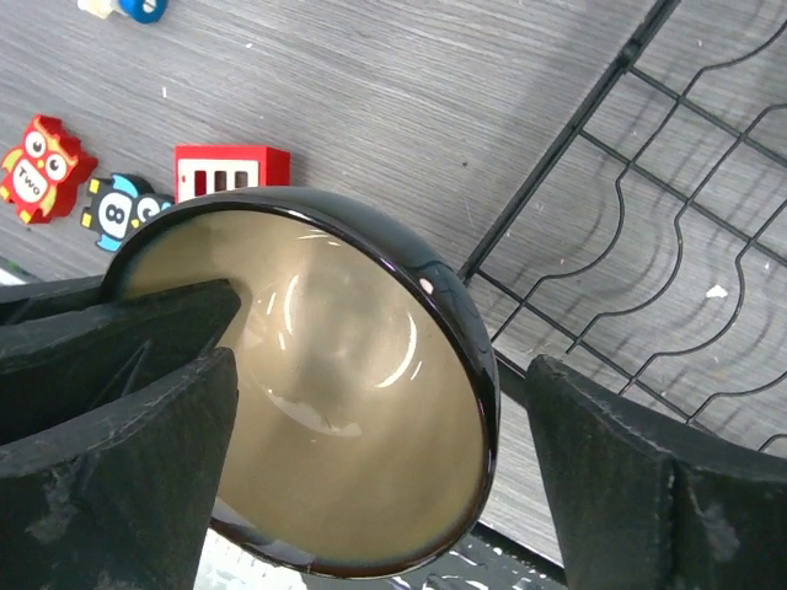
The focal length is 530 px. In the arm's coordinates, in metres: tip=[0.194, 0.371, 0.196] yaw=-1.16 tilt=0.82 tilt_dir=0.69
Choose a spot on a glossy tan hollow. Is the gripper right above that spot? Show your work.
Glossy tan hollow: at (355, 472)
Spot straight below the gripper: (407, 347)
Error right in the image ≈ -0.016 m
Error up in the image ≈ -0.042 m
Image right, in the arm's axes = (cos(yaw), sin(yaw)) = (cos(-1.16), sin(-1.16)) = (0.399, -0.917)
Image up, in the arm's axes = (-sin(yaw), cos(yaw)) = (0.917, 0.399)
Move = error right × image right + error up × image up = -0.016 × (0.399, -0.917) + (-0.042) × (0.917, 0.399) = (-0.045, -0.002) m
New position = tip + move = (0.194, 0.371) + (-0.045, -0.002) = (0.149, 0.369) m
Length of the move = √((-0.045)² + (-0.002)²) = 0.045 m
Lined up (within 0.02 m)? 0.045 ≥ 0.02, so no
